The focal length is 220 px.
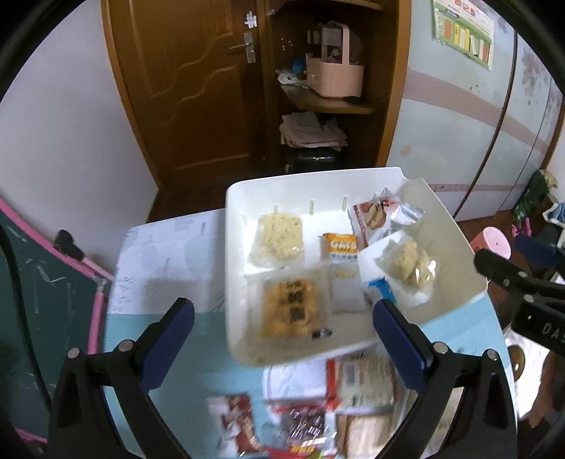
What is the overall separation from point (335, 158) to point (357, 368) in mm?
958

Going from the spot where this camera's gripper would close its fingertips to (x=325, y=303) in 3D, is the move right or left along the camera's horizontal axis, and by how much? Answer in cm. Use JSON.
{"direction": "right", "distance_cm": 5.1}

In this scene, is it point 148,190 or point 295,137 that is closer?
point 295,137

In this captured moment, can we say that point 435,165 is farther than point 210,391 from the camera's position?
Yes

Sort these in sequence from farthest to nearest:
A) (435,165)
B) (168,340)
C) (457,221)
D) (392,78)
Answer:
1. (457,221)
2. (435,165)
3. (392,78)
4. (168,340)

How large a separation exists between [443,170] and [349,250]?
935 mm

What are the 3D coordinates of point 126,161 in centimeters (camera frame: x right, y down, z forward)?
(-90.6, -46.0, 97.5)

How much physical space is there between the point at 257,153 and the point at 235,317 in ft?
4.332

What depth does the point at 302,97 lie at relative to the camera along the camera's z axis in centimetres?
69.9

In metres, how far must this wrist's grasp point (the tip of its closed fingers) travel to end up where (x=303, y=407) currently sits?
0.153

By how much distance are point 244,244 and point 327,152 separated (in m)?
0.819

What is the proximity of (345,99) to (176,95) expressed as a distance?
92.3cm

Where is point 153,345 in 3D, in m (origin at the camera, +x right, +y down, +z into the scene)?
(-0.048, 0.040, 0.064)

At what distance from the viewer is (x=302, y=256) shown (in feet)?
0.960

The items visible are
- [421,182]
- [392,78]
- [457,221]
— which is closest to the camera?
[421,182]

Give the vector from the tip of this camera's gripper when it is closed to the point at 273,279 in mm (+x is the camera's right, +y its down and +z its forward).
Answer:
(-9, 14, 134)

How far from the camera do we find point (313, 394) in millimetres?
204

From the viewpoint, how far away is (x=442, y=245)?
26.2 centimetres

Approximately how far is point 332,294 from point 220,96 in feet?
3.976

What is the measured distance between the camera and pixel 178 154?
124.0cm

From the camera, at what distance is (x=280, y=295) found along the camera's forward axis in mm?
241

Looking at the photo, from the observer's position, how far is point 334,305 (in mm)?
258

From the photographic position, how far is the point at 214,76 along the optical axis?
2.935ft

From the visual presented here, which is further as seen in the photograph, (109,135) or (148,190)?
(148,190)

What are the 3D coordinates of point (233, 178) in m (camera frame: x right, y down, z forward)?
(-0.331, -0.426, 1.458)

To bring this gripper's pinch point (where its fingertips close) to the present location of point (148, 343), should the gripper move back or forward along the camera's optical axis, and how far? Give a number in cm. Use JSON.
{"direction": "back", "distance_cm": 6.6}

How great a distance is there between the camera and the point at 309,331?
21.4 cm
